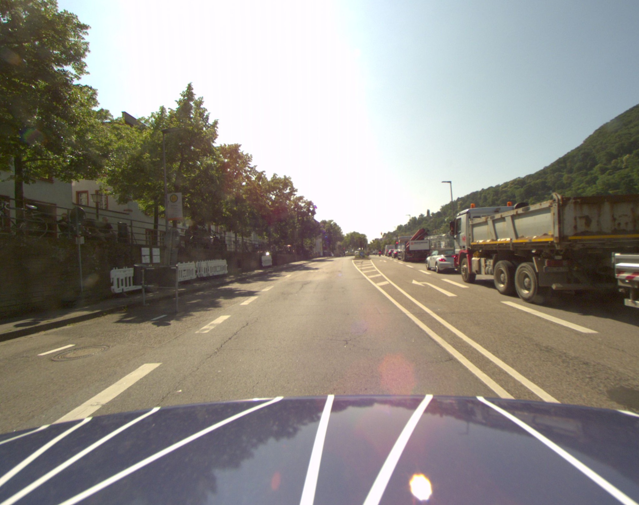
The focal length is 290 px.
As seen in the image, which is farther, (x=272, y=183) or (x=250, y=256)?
(x=272, y=183)

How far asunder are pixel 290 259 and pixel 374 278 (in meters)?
20.0

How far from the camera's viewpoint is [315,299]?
9881mm

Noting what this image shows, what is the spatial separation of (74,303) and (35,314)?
2.69ft

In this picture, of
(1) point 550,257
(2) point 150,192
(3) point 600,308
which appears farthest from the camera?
(2) point 150,192

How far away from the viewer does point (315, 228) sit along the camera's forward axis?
1796 inches

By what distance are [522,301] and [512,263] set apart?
6.39 ft

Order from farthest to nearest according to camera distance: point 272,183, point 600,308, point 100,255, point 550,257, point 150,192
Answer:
point 272,183
point 150,192
point 100,255
point 600,308
point 550,257

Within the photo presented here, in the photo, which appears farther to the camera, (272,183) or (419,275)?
(272,183)

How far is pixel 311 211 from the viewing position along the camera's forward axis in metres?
46.6

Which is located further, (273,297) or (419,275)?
(419,275)

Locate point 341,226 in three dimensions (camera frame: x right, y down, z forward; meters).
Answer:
(5.46, -6.24, 71.06)

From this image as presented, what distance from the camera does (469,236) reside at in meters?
11.5

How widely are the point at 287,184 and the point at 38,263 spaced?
82.1 ft

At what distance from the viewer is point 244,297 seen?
1118cm

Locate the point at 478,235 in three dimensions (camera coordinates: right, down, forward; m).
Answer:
(5.88, -0.62, 10.47)

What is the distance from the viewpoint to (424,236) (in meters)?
29.1

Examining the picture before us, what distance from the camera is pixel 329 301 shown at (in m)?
9.48

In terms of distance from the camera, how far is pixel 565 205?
19.1 ft

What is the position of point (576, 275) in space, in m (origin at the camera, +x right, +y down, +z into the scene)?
(5.96, 0.54, 6.48)

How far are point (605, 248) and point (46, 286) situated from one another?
46.6 ft

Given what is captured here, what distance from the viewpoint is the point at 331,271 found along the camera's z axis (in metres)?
22.0

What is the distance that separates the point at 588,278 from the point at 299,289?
9.34 m
